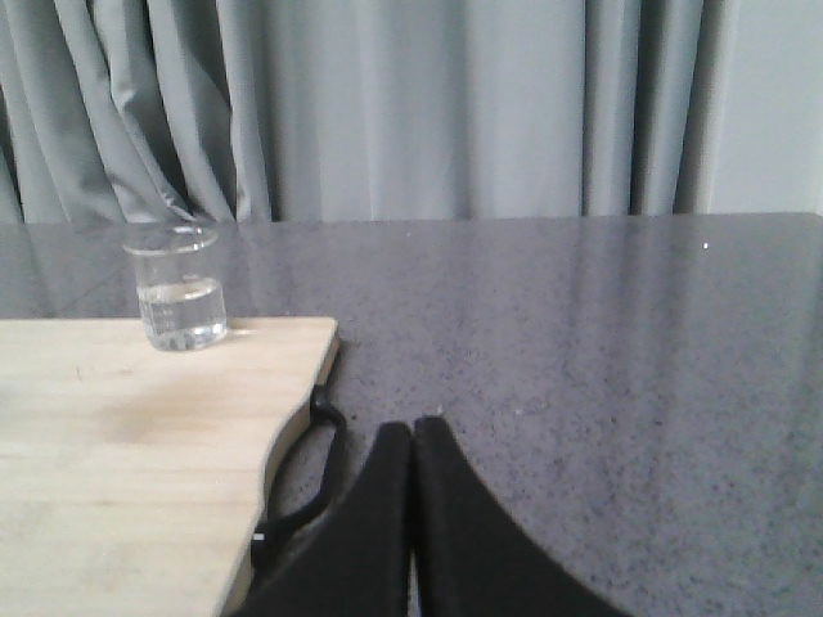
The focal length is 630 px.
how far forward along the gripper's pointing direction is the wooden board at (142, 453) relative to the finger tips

12.6 cm

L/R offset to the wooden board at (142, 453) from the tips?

left: 11.2 cm

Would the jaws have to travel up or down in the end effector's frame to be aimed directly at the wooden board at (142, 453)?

down

